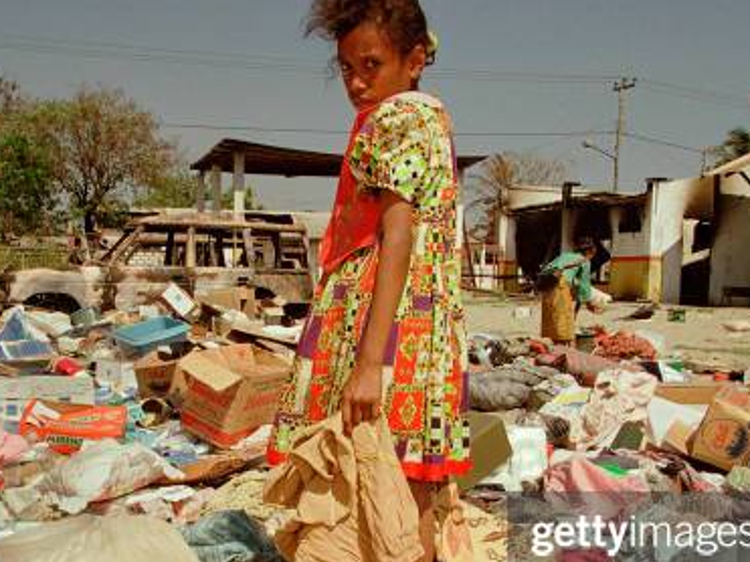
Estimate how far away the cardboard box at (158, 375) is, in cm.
537.5
